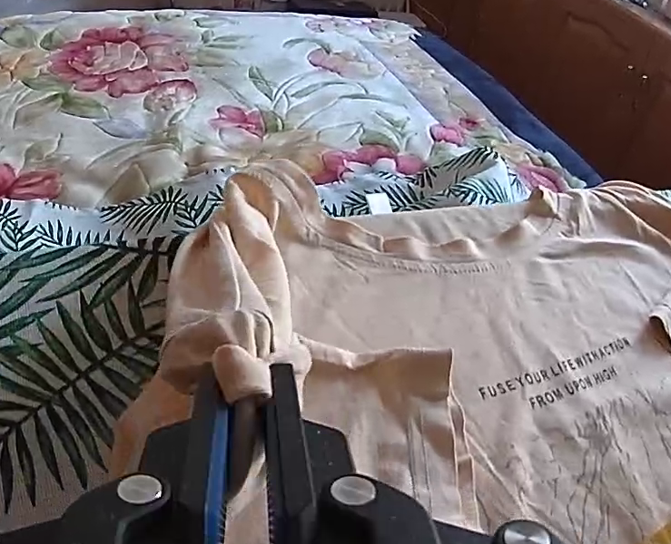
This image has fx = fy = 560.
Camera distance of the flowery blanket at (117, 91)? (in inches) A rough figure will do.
32
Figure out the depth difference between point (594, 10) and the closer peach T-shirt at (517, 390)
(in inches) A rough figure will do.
45
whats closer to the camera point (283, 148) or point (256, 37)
point (283, 148)
